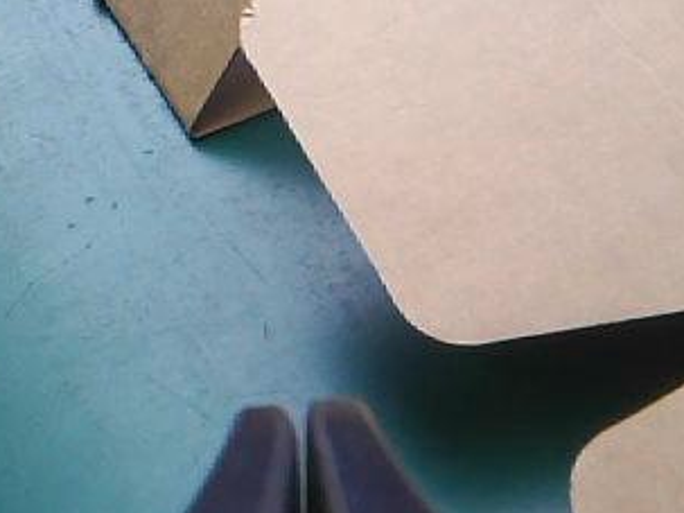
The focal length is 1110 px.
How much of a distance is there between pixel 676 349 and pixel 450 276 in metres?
0.098

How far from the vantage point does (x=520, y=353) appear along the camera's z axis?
0.327 m

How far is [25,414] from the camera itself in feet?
1.053

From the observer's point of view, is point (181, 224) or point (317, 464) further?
point (181, 224)

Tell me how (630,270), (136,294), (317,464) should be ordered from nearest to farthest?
(317,464) → (630,270) → (136,294)

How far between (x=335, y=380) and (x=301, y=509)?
22.3 cm

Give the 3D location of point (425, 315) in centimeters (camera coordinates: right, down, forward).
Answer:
(1.9, 1.3, 25.6)

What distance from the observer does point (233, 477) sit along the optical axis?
0.099m

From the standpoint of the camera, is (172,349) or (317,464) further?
(172,349)

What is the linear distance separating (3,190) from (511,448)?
19.4 centimetres

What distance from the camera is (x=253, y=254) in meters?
0.357

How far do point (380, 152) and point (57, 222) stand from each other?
0.141 metres

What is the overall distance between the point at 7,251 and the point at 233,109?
9.5 cm

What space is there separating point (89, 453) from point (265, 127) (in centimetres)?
14.0

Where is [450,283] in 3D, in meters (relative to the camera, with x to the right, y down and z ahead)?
(0.025, 0.006, 0.258)

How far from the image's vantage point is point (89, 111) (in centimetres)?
40.9

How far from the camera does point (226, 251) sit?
0.358 metres

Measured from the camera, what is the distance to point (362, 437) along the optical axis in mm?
108

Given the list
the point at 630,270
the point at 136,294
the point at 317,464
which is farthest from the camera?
the point at 136,294

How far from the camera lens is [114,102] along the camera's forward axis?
1.351 feet

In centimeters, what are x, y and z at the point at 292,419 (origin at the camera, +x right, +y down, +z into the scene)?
(-1.3, 4.3, 30.0)

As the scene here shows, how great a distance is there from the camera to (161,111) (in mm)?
407

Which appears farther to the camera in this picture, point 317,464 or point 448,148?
point 448,148
